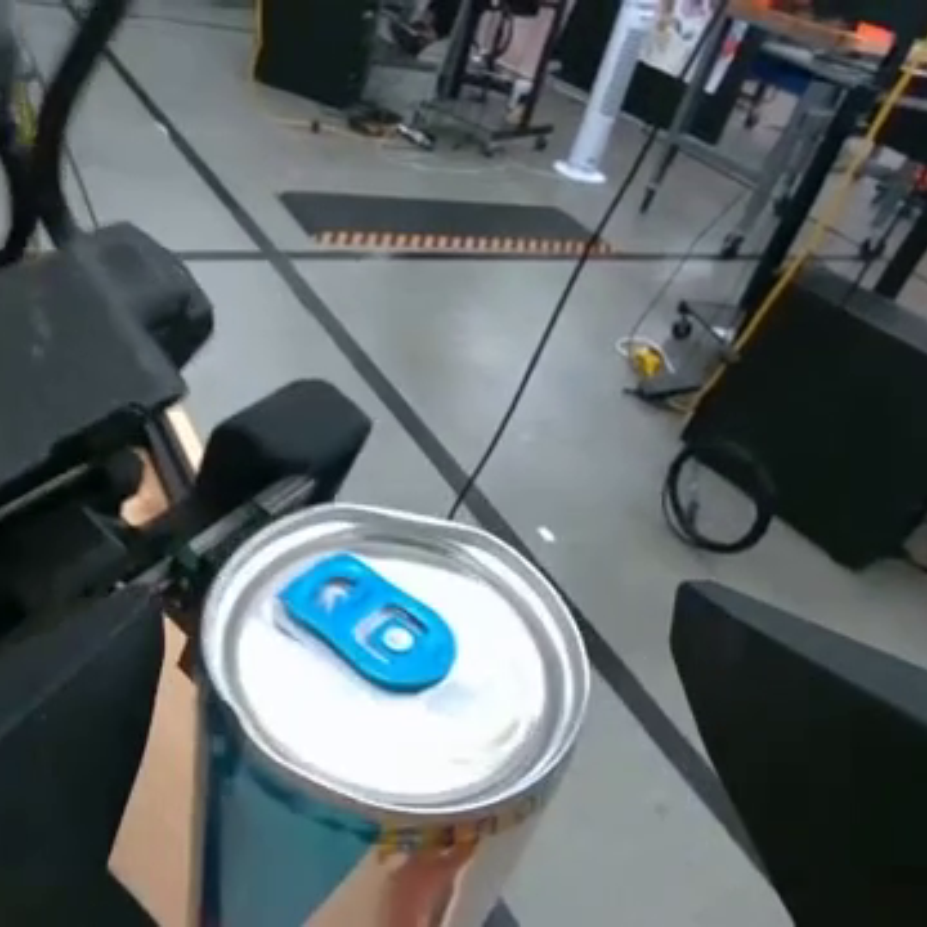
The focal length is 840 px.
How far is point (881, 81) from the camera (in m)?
2.076
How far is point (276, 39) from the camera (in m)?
4.169
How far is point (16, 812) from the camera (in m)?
0.072
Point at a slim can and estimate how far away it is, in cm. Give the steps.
Position in the image: (392, 647)
Opposite edges: (202, 714), (581, 721)
Apparent size = √((581 − 202)² + (721 − 714)²) = 379 px
Physical size ≈ 4.9 cm
Depth = focal length × physical size ÷ apparent size = 840 × 4.9 ÷ 379 = 10.9 cm
